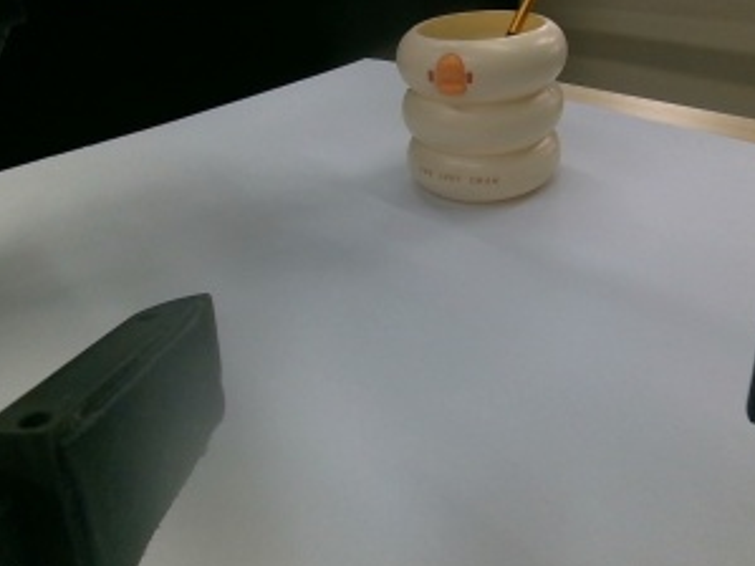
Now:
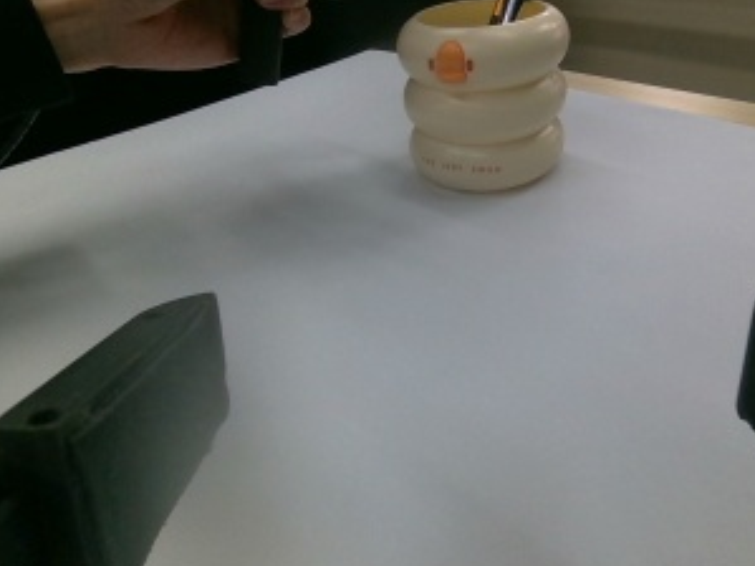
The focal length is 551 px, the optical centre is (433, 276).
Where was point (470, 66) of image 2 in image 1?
[470, 79]
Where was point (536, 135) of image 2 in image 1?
[533, 147]
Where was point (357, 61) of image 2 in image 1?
[354, 70]
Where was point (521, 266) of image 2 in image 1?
[519, 277]
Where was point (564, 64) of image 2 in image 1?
[561, 77]
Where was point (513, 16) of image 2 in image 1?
[515, 30]
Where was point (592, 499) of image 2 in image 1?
[591, 510]
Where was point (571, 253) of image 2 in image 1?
[568, 265]
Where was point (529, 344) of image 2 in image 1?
[527, 355]
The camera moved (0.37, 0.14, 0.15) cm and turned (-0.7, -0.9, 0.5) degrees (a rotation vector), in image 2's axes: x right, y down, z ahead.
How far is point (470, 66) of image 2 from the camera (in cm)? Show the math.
Match in image 1: (470, 79)
Lens distortion: small
With the camera's turn undone = (470, 79) rotated by (0.7, 0.9, -0.5) degrees = (477, 71)
Shift in x = 477 − 470 = 7 px, too small to triangulate
Estimated depth ≈ 29.3 cm
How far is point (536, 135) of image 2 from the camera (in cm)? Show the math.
Match in image 1: (533, 147)
Lens distortion: small
With the camera's turn undone = (533, 147) rotated by (0.7, 0.9, -0.5) degrees = (541, 139)
Shift in x = 541 − 536 = 5 px, too small to triangulate
Estimated depth ≈ 33.3 cm
